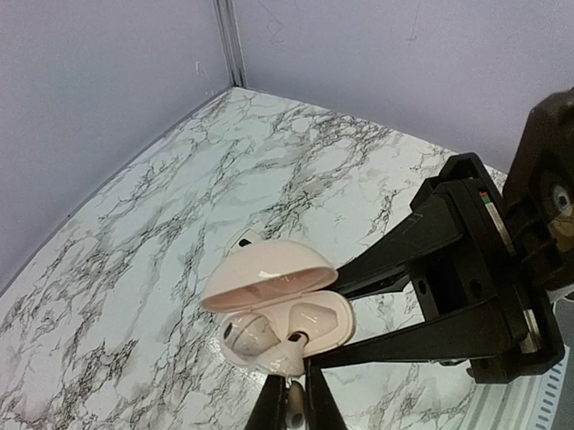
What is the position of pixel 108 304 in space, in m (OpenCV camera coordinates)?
(-0.260, 0.128, 0.384)

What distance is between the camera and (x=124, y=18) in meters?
0.458

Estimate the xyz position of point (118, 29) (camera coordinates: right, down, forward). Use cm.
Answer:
(-32.8, -36.1, 46.2)

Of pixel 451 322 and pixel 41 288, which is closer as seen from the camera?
pixel 451 322

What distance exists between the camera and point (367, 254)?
0.366 ft

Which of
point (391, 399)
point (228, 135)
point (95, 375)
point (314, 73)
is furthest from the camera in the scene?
point (314, 73)

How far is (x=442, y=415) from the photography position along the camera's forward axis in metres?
0.254

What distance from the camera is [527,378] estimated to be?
255 millimetres

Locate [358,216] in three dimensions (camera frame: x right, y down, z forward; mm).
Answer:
(104, 2, 437)

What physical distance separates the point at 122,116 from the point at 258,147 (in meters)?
0.304

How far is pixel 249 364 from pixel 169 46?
2.260ft

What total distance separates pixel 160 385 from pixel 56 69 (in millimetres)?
537

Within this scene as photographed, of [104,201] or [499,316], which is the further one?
[104,201]

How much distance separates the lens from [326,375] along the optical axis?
0.996 ft

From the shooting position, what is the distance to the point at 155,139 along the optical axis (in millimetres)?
653

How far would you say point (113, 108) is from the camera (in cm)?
53.4

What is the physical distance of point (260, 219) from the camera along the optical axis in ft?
1.487

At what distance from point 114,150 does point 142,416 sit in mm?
515

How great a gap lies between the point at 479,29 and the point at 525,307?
49.5cm

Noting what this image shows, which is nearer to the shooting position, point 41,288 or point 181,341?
point 181,341

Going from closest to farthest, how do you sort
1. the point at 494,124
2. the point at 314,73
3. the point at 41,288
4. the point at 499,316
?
the point at 499,316, the point at 41,288, the point at 494,124, the point at 314,73

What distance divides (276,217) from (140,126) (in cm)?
40.0

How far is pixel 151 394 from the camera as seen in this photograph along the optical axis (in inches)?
11.85
